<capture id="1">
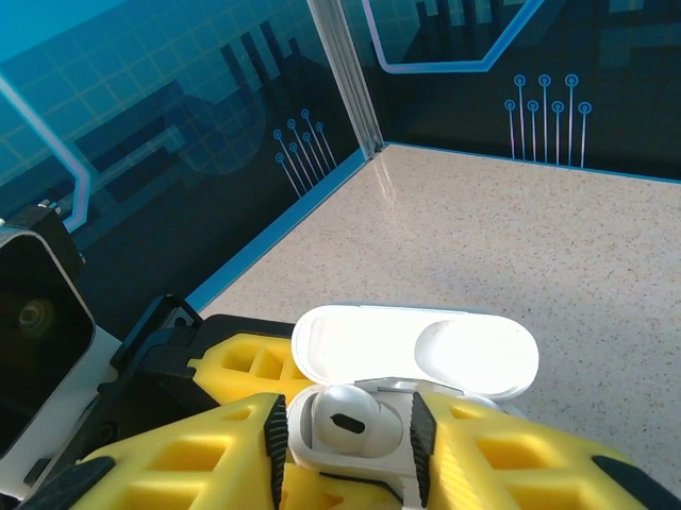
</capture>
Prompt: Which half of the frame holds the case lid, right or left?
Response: Right.

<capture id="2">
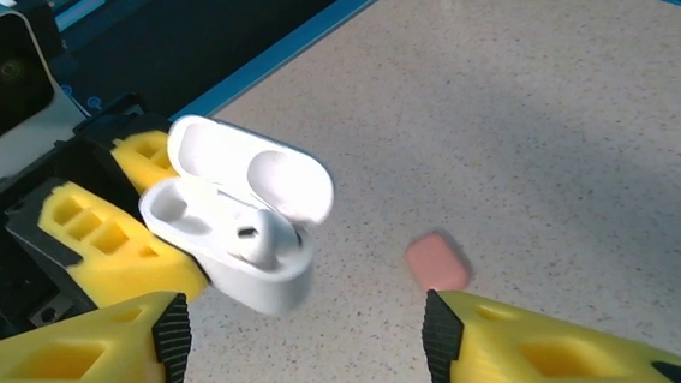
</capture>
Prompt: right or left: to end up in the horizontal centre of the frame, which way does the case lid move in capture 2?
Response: Right.

